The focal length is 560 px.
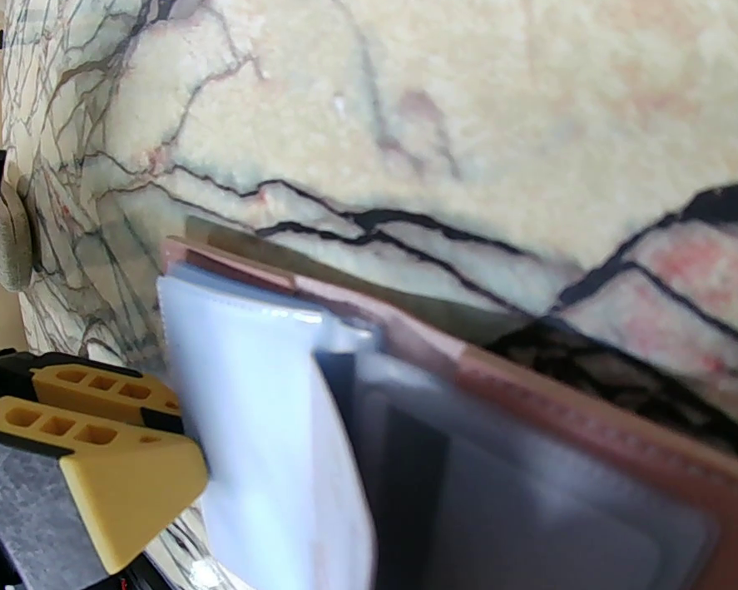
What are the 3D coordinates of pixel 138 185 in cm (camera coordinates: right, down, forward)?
(-7.9, -3.9, 17.7)

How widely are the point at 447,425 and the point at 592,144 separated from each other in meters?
0.047

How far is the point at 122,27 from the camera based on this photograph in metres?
0.171

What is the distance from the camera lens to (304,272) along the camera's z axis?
0.382 feet

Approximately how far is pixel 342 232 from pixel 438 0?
0.154 feet

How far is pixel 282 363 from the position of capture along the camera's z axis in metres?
0.110

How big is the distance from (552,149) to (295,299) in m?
0.061

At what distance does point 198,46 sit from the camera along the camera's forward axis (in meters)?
0.133

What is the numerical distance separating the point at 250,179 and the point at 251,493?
0.249ft

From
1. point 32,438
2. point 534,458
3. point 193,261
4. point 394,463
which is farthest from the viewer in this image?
point 193,261

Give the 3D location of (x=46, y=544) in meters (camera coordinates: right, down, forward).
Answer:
(-0.086, 0.064, 0.117)

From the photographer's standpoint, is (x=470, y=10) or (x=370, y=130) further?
(x=370, y=130)

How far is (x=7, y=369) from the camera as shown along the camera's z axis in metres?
0.151

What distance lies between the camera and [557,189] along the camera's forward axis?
7.2 centimetres

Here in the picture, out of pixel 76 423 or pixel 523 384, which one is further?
pixel 76 423

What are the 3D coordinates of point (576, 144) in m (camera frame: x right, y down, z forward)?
(0.027, -0.020, 0.068)

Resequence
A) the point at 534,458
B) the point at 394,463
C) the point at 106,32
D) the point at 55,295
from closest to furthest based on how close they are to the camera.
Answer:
the point at 534,458
the point at 394,463
the point at 106,32
the point at 55,295

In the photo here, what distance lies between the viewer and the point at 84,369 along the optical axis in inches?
6.55

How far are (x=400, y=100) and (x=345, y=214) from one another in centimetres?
2.5

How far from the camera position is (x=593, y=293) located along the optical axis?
7.1cm

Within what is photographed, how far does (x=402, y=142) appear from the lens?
0.090m

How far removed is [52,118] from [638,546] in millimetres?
323
